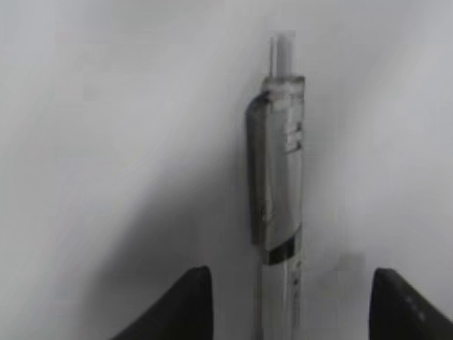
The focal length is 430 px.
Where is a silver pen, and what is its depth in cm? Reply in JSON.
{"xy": [274, 113], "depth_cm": 11.8}
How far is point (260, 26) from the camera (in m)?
0.118
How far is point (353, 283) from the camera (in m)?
0.147
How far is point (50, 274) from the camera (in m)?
0.131
